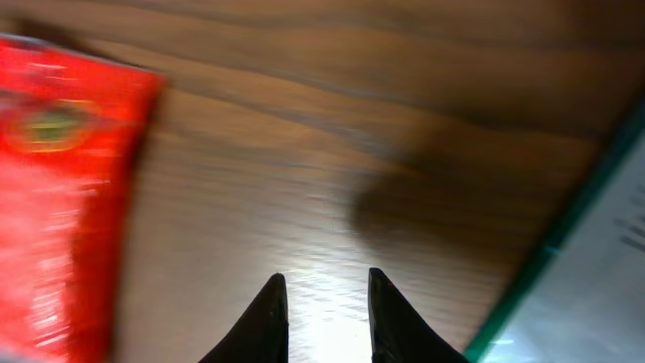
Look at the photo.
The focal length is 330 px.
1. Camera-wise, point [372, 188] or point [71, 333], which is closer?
point [372, 188]
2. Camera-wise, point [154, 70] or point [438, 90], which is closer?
point [438, 90]
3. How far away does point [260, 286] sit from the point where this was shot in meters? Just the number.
0.139
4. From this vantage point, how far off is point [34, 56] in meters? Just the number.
0.150
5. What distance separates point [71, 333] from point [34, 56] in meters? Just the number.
0.127
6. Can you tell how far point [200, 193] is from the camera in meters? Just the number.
0.145
